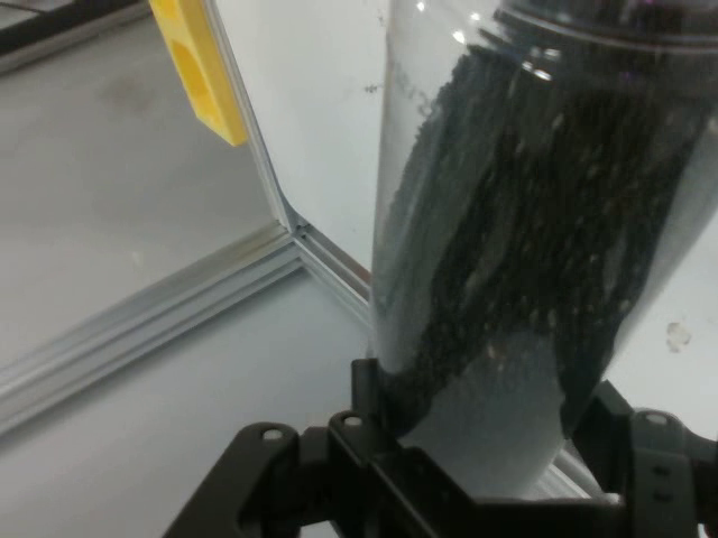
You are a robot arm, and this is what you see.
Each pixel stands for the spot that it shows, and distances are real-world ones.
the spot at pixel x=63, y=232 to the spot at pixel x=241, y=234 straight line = 0.30 m
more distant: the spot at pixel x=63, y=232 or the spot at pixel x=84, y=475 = the spot at pixel x=63, y=232
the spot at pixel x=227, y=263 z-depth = 0.95 m
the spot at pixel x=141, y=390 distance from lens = 0.86 m
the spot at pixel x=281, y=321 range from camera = 0.92 m
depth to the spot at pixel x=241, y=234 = 1.06 m
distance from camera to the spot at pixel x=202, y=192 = 1.18 m
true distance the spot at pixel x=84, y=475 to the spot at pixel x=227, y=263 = 0.32 m
